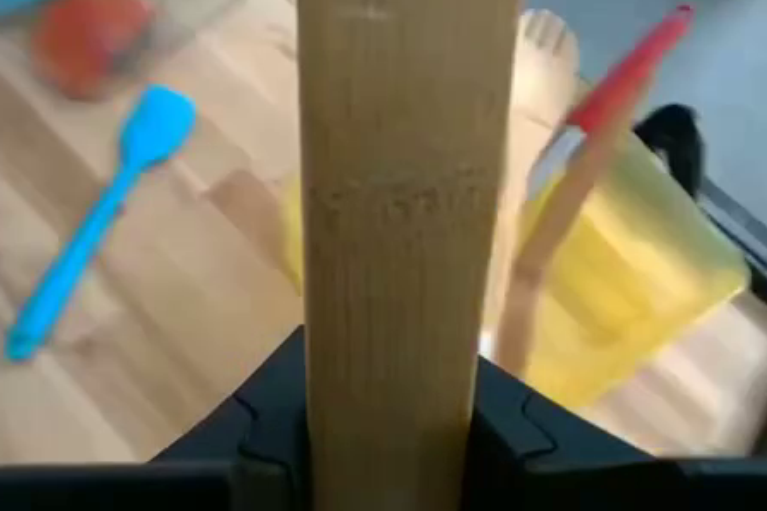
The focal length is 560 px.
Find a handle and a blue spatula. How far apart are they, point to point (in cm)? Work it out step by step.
Handle: at (43, 307), depth ≈ 31.3 cm
Blue spatula: at (158, 127), depth ≈ 38.8 cm
Gap in the image plane ≈ 12.6 cm
Depth gap = 38.8 - 31.3 = 7.5 cm
Distance = √(gap in the image plane² + depth gap²) = √(12.6² + 7.5²) = 14.7 cm
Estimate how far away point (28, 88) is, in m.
0.384
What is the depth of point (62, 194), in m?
0.353
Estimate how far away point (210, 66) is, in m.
0.433
